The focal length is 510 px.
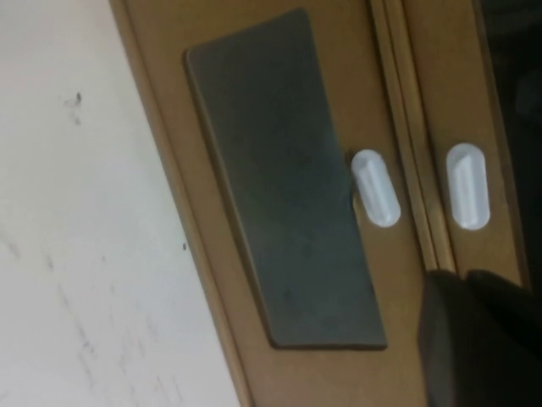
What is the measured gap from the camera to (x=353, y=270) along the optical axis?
0.886ft

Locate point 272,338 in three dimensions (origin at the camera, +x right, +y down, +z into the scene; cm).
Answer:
(0.5, 7.8, 30.9)

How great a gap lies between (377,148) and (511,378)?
0.184 meters

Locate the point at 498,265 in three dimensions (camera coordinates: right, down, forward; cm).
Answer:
(10.7, 2.6, 23.6)

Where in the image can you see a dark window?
[279,178]

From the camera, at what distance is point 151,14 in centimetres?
27.4

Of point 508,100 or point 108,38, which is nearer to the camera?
point 508,100

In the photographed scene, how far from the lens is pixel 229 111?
273 millimetres

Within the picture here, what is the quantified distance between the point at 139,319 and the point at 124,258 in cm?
3.6

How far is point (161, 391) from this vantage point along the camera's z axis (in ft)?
0.952

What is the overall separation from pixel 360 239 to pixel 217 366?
13.8cm

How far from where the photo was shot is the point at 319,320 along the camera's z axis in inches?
11.40

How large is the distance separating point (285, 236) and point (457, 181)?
96 millimetres

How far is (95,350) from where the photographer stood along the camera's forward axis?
0.833ft

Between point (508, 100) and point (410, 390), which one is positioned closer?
point (508, 100)

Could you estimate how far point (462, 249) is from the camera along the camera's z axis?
0.789 ft

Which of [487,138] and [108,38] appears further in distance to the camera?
[108,38]

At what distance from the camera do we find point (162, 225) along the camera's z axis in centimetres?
30.1
